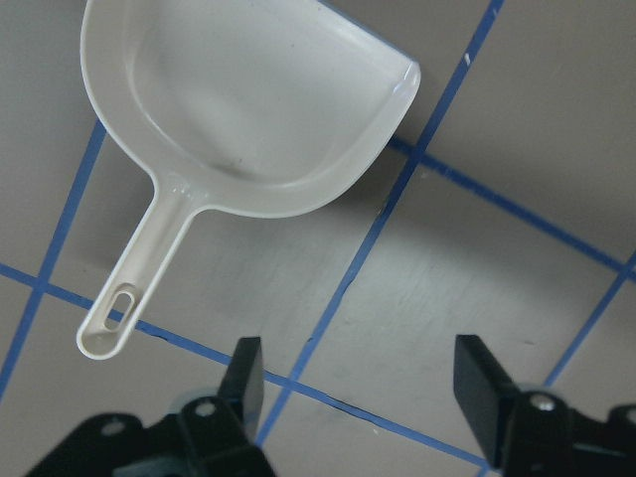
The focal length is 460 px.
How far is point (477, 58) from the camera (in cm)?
37.8
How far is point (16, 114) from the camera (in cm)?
36.0
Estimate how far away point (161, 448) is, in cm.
9.9
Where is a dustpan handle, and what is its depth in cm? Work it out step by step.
Location: (153, 243)
Endpoints: (92, 358), (184, 181)
Size in pixels = sqrt((184 - 92)^2 + (358 - 181)^2) = 199 px
Actual size ≈ 13.3 cm
Depth = focal length * actual size / size in pixels = 460 * 13.3 / 199 = 30.7 cm
